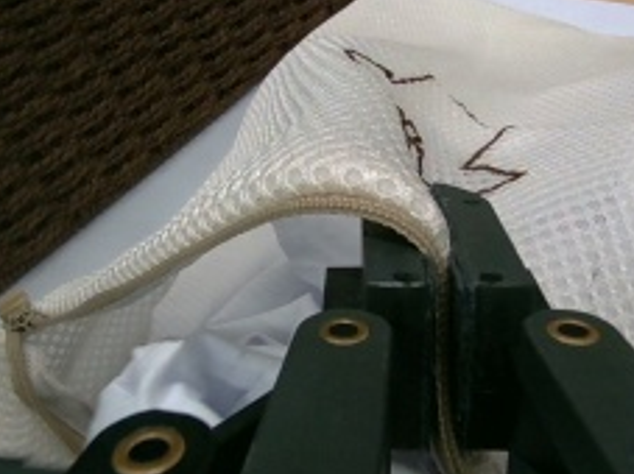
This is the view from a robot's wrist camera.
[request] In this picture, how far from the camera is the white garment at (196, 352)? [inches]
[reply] 4.9
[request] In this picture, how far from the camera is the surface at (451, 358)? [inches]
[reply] 3.4
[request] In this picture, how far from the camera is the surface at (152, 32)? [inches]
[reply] 11.3
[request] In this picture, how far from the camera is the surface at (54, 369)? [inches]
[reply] 7.7
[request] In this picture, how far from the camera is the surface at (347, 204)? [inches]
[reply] 3.8
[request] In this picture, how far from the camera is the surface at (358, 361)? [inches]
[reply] 2.6
